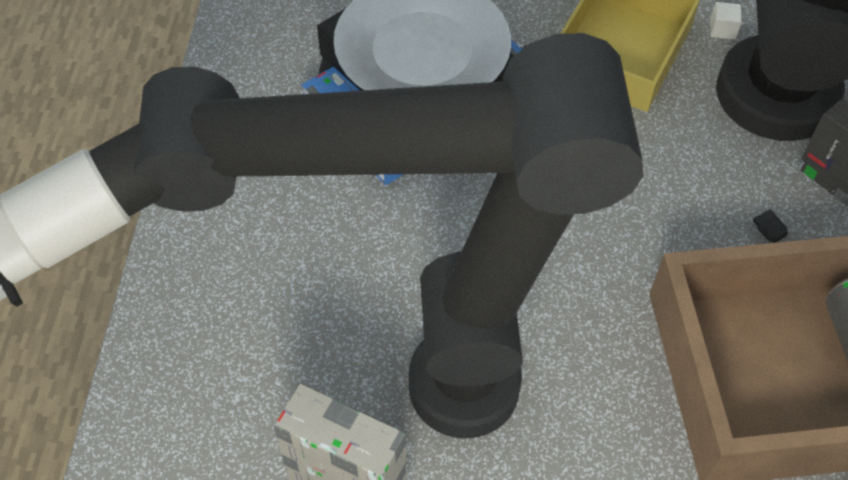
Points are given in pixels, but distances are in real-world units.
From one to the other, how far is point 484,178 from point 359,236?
0.150 m

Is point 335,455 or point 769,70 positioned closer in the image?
point 335,455

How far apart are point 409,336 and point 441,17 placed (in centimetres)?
35.6

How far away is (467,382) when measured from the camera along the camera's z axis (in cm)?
88.9

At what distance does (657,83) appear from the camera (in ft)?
3.810

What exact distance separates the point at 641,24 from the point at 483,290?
0.581 meters

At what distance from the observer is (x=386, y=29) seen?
1139mm

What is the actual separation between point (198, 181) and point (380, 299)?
279 millimetres

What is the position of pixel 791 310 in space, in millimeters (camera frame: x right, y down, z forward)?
(360, 69, 1043)

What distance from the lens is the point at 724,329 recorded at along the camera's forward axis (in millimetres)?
1031

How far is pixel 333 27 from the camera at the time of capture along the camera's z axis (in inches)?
45.09

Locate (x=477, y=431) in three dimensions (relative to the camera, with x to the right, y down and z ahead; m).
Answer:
(0.048, 0.172, 0.955)

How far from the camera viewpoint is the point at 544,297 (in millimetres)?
1052

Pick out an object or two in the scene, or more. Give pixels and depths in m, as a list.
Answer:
- cube (725,20): 1.223 m
- plate (421,42): 1.129 m

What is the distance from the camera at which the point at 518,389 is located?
962 millimetres

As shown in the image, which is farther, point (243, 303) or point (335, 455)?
point (243, 303)

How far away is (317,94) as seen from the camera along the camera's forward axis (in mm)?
771

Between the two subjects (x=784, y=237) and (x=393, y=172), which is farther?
(x=784, y=237)
